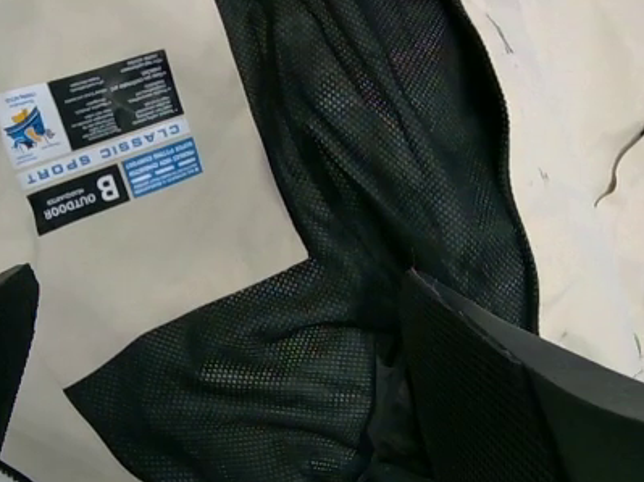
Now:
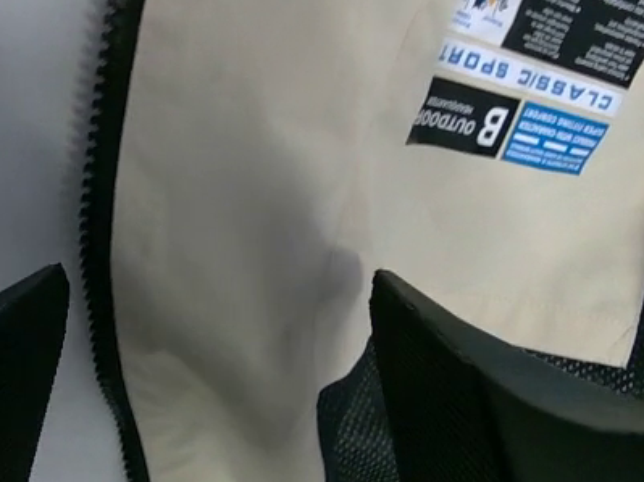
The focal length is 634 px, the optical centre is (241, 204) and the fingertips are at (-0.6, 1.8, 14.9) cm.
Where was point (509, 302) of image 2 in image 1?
[220, 267]
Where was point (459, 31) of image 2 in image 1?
[31, 164]
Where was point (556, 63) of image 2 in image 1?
[121, 133]
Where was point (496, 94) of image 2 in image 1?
[93, 172]
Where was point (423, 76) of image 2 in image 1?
[11, 201]
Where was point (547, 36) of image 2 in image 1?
[101, 126]
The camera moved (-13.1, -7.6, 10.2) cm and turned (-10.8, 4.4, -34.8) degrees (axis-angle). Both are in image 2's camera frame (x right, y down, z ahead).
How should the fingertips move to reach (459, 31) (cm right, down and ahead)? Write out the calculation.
In image 1: (31, 164)
Lens distortion: small
Without the rotation = (31, 164) rotated by (10.8, -4.4, 34.8) degrees = (69, -93)
Disparity in x = 69 − 459 = -390 px
Pixels from centre = 69 − 241 = -172 px
Depth = (focal length × move right − pixels from centre × move ahead) ÷ disparity = (634 × (-13.1) − (-172) × 10.2) ÷ (-390) = (-8305.4 − (-1754.4)) ÷ (-390) = -6551 ÷ (-390) = 16.8 cm
Right of the camera = (x − centre x) × depth ÷ focal length = (459 − 241) × 16.8 ÷ 634 = 5.8 cm
Down from the camera = (y − centre y) × depth ÷ focal length = (31 − 204) × 16.8 ÷ 634 = -4.6 cm
Offset = (right, down, depth) − fingertips = (5.8, -4.6, 16.8) − (-0.6, 1.8, 14.9) = (6.4, -6.4, 1.9) cm
Would the fingertips close on that exact spot? no
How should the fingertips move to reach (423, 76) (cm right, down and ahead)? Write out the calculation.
In image 1: (11, 201)
Lens distortion: small
Without the rotation = (11, 201) rotated by (10.8, -4.4, 34.8) degrees = (30, -71)
Disparity in x = 30 − 423 = -393 px
Pixels from centre = 30 − 241 = -211 px
Depth = (focal length × move right − pixels from centre × move ahead) ÷ disparity = (634 × (-13.1) − (-211) × 10.2) ÷ (-393) = (-8305.4 − (-2152.2)) ÷ (-393) = -6153.2 ÷ (-393) = 15.7 cm
Right of the camera = (x − centre x) × depth ÷ focal length = (423 − 241) × 15.7 ÷ 634 = 4.5 cm
Down from the camera = (y − centre y) × depth ÷ focal length = (76 − 204) × 15.7 ÷ 634 = -3.2 cm
Offset = (right, down, depth) − fingertips = (4.5, -3.2, 15.7) − (-0.6, 1.8, 14.9) = (5.1, -5.0, 0.8) cm
Would the fingertips close on that exact spot? no
